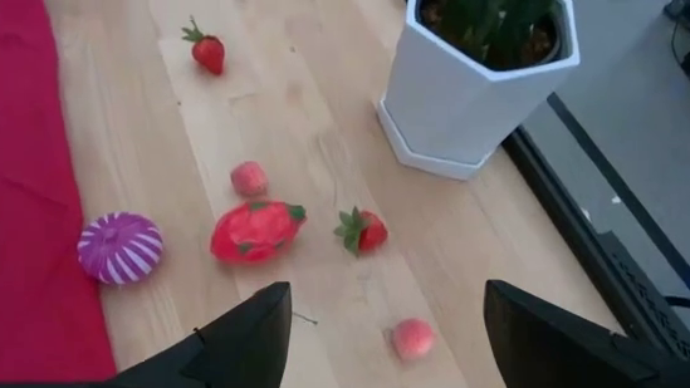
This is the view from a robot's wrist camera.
### Imagine a barrier running down the left edge of the frame. Which would be nearer to it sideways, the pink ball at x=414, y=337 or the red fruit at x=258, y=227?
the red fruit

### After a quarter turn to the right, which edge would the purple-white striped ball at x=121, y=244 be closer to, the bottom or top?
top

### In the camera image, is it false that the purple-white striped ball at x=121, y=244 isn't on the pink ball at x=414, y=337's left?
yes

### If rows were numbered upward starting from the bottom edge, which of the strawberry at x=361, y=230 or the pink ball at x=414, y=337 would be in a higher-numbered row?
the strawberry

